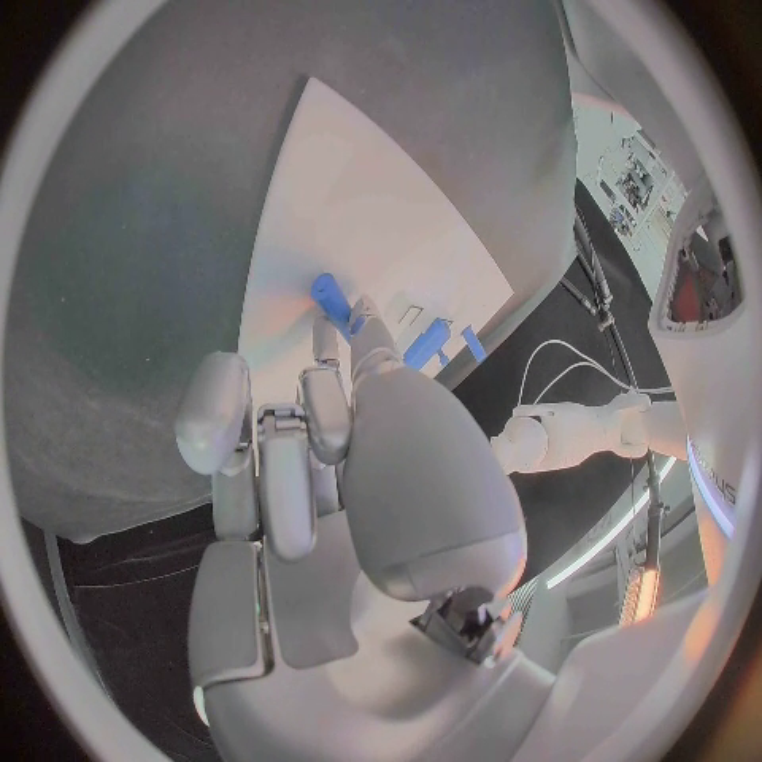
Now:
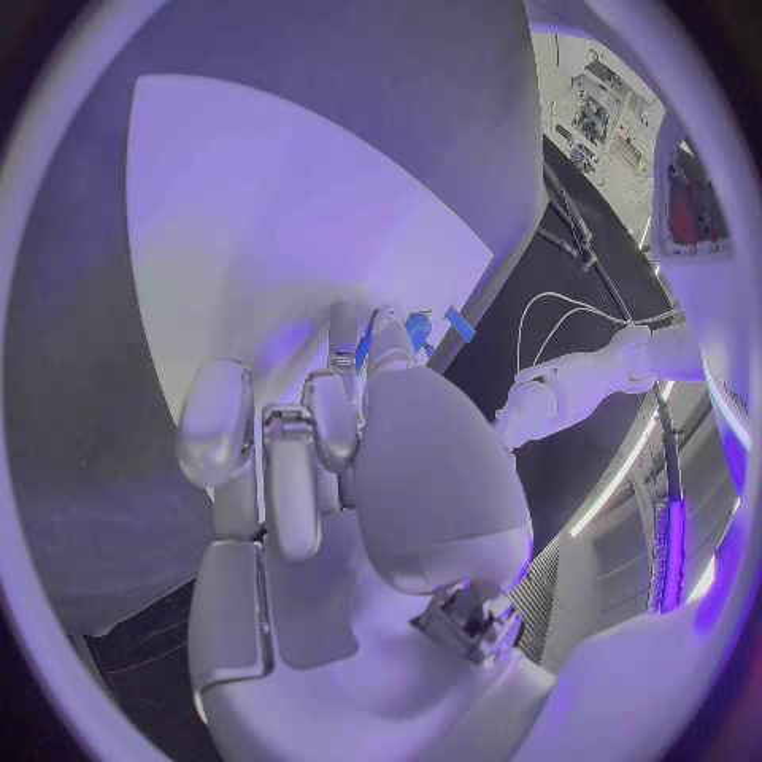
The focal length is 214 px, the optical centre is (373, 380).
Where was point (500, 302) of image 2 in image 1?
[514, 338]
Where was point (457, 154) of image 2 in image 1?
[495, 204]
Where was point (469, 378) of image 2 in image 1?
[472, 402]
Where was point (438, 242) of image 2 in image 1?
[467, 269]
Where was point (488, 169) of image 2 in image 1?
[519, 219]
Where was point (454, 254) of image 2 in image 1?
[478, 283]
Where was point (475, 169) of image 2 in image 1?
[507, 217]
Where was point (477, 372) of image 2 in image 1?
[481, 398]
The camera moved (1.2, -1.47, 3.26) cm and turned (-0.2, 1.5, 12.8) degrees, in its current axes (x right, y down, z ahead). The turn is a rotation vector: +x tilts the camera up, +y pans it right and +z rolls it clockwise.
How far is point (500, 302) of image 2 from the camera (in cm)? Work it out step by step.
Match in image 1: (514, 338)
Lens distortion: too large to triangulate
Estimated depth ≈ 63.8 cm
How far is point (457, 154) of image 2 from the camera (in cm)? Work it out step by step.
Match in image 1: (495, 204)
Lens distortion: too large to triangulate
Estimated depth ≈ 10.3 cm
